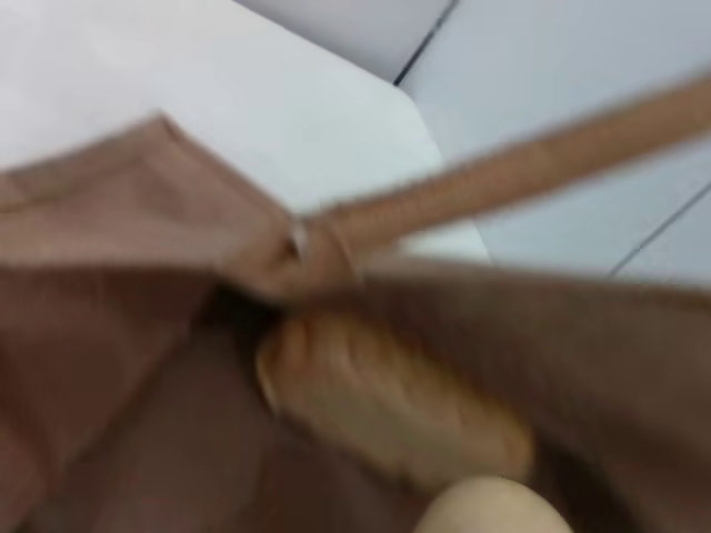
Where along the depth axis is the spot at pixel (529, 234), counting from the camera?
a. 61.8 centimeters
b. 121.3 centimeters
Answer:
a.
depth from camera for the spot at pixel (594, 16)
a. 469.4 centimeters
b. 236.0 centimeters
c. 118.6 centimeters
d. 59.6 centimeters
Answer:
d.
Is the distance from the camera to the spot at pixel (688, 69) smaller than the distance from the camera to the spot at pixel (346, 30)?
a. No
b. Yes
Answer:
b.
